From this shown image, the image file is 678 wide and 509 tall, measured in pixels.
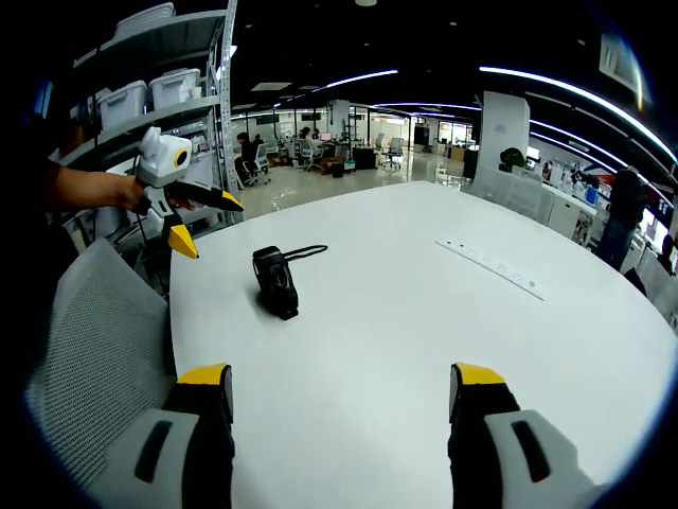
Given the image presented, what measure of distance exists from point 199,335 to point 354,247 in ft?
1.145

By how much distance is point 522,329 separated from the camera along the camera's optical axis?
0.265 metres

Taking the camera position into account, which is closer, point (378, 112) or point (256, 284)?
point (256, 284)

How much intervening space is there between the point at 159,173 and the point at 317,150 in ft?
16.684

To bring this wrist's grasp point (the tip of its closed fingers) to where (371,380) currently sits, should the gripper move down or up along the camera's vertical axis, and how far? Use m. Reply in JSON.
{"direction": "down", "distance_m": 0.075}

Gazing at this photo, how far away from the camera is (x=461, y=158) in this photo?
498.8 cm

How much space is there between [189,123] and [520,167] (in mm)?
3837

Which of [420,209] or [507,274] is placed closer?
[507,274]

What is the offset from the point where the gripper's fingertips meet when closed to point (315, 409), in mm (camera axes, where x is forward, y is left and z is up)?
(74, 33, -96)

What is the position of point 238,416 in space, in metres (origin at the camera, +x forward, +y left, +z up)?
(0.184, 0.114, -0.170)

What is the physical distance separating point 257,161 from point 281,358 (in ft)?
14.503

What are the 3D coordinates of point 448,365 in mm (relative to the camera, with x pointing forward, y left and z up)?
(238, -133, -131)

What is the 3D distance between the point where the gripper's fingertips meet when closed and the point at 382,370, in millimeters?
142

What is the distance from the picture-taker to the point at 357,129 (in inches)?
214.17

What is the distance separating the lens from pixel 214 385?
0.261ft

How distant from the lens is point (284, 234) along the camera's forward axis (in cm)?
54.8

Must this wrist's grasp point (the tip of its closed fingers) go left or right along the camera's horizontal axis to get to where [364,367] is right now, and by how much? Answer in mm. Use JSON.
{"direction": "right", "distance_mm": 23}

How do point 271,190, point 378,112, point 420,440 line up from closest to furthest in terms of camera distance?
point 420,440, point 271,190, point 378,112

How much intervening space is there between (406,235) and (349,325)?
312mm

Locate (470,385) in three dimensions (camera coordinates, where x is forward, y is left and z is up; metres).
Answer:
(0.081, -0.060, -0.059)

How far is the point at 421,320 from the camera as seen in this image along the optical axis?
30.5cm

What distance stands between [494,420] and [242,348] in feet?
0.960

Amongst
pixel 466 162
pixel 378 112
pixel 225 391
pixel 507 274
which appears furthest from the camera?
pixel 378 112

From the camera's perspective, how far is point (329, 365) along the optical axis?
0.819 feet

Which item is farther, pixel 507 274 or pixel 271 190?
pixel 271 190

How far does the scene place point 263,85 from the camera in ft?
12.506

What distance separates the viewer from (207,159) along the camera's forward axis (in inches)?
37.16
